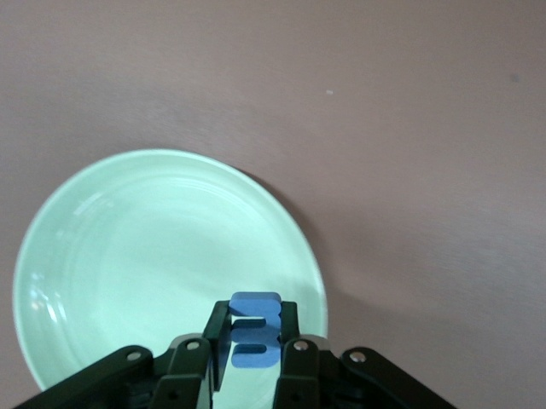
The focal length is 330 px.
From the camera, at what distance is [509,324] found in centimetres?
20.7

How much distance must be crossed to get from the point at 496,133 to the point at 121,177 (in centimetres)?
23.6

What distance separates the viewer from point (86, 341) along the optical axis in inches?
9.06

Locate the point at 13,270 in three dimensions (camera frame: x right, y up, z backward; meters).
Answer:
(-0.193, -0.046, -0.240)

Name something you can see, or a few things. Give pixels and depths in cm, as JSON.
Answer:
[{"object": "green plate", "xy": [129, 255], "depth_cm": 22.7}]

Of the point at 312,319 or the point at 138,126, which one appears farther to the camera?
the point at 138,126

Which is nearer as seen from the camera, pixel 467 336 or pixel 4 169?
pixel 467 336

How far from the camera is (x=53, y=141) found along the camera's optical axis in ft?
0.76

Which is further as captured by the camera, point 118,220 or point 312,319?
point 118,220

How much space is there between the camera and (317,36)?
208mm

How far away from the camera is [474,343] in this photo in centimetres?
21.0

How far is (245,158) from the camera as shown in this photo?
0.22 meters

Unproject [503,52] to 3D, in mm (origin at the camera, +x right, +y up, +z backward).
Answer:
(138, 94, -198)

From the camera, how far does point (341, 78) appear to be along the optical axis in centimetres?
20.8

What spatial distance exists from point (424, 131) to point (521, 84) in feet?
0.20

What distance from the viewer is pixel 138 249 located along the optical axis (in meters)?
0.23

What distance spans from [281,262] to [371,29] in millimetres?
157

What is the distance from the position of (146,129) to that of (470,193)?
8.45 inches
